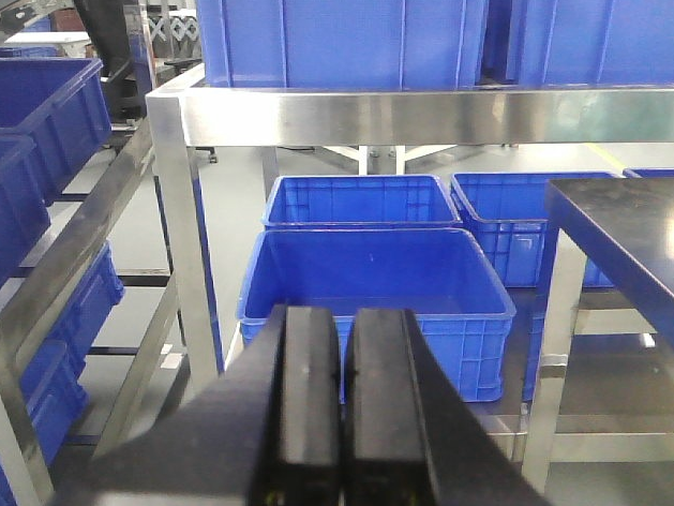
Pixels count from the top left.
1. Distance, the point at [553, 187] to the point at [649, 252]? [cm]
~16 cm
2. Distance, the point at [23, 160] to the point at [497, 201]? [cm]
~103 cm
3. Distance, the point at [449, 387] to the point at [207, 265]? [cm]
~63 cm
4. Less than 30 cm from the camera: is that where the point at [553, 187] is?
No
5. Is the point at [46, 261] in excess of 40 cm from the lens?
Yes
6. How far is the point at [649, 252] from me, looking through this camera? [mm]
~482 mm
